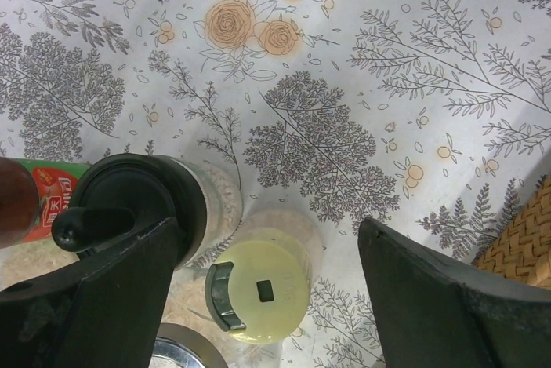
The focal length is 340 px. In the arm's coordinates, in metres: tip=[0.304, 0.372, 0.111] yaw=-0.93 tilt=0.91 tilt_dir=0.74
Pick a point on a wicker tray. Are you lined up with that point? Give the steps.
Wicker tray: at (543, 252)
Going straight down, the gripper lands at: (284, 214)
Offset right in the picture ~ 0.143 m
Offset up in the picture ~ -0.018 m
Picture right, in the arm's axes = (cos(yaw), sin(yaw)) = (cos(-0.93), sin(-0.93)) = (0.598, -0.802)
Picture up, in the arm's axes = (-sin(yaw), cos(yaw)) = (0.802, 0.598)
Move = offset right * picture right + offset up * picture up = 0.143 * (0.598, -0.802) + (-0.018) * (0.802, 0.598) = (0.071, -0.125) m
New position = tip + move = (0.304, 0.372) + (0.071, -0.125) = (0.375, 0.247) m
Distance to move = sqrt(0.071**2 + (-0.125)**2) = 0.144 m
Lined up (within 0.02 m)? 0.144 >= 0.02, so no
